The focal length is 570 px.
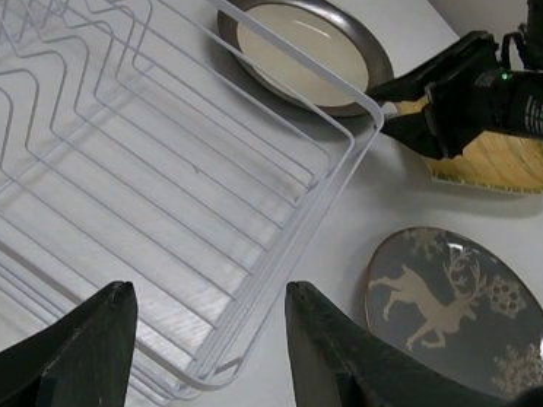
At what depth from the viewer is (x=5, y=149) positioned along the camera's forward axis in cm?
46.1

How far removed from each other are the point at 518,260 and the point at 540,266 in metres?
0.031

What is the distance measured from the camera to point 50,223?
17.35 inches

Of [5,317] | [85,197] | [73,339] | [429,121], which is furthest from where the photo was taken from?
[429,121]

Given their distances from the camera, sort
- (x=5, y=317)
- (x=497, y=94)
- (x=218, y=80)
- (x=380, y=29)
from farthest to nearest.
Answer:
(x=380, y=29) → (x=218, y=80) → (x=497, y=94) → (x=5, y=317)

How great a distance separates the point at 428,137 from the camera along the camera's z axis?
57.4 cm

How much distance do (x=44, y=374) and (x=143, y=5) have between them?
2.037 ft

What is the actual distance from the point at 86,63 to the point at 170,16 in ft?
0.455

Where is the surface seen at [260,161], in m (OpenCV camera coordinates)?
(-0.012, -0.042, 0.573)

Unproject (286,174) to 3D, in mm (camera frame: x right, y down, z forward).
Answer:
(14, -29, 576)

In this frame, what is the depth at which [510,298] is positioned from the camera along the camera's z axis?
0.584 metres

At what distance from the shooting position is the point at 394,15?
868 millimetres

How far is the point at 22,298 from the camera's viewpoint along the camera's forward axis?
1.301 ft

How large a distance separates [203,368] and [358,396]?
14.45 inches

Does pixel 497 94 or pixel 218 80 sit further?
pixel 218 80

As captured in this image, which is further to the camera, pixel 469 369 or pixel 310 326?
pixel 469 369

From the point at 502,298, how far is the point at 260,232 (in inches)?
10.16

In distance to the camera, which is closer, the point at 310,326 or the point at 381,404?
the point at 381,404

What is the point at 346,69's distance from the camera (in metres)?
0.704

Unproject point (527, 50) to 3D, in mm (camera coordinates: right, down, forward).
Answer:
(204, -122, 474)

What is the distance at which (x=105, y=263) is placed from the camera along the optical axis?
440mm

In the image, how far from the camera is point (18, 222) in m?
0.430

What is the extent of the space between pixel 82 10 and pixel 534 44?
432 millimetres
